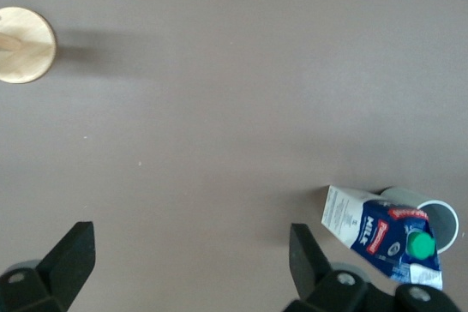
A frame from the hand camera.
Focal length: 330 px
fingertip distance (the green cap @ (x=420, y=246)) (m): 0.37
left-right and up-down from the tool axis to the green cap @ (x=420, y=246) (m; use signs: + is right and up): 0.26, -0.11
